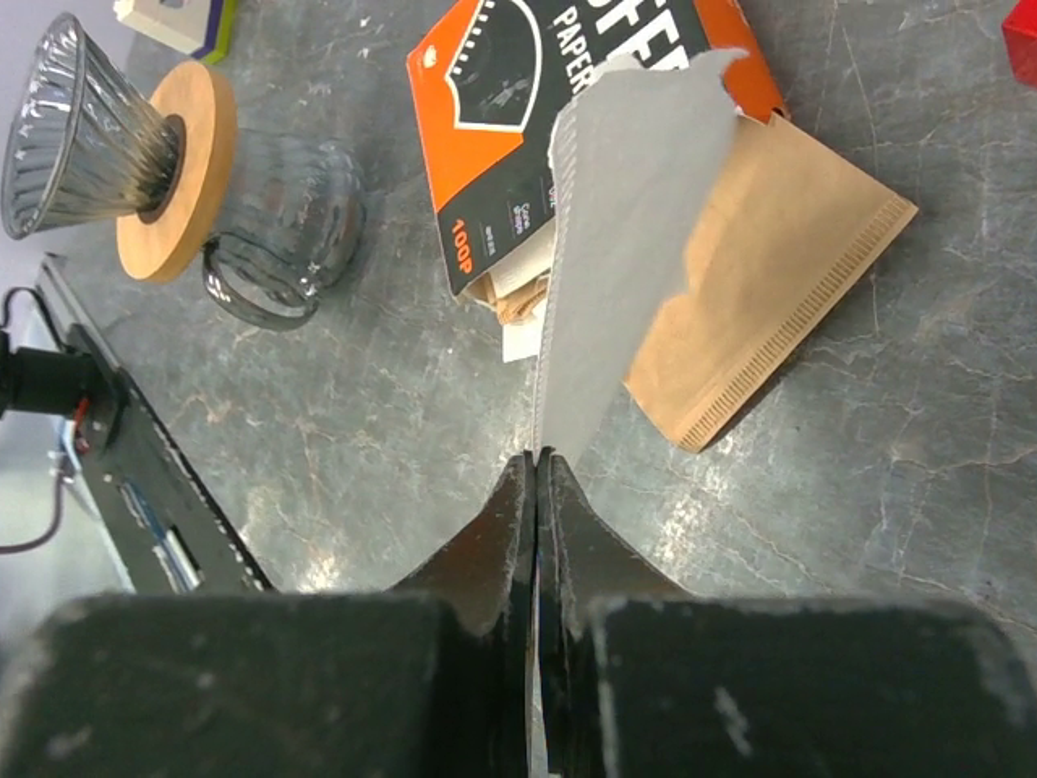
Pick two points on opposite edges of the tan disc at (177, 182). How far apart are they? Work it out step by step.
Physical size ≈ 11.1 cm
Edge pixels: (150, 281), (209, 70)
Size in pixels = √((209 − 150)² + (281 − 70)²) = 219 px
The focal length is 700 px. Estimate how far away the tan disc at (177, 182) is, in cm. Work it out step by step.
Depth = focal length × physical size / size in pixels = 700 × 11.1 / 219 = 35.5 cm
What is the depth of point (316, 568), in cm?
41.4
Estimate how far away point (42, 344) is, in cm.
82.6
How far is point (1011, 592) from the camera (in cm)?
19.7
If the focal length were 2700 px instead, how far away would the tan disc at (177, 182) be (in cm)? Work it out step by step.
Depth = focal length × physical size / size in pixels = 2700 × 11.1 / 219 = 136.8 cm
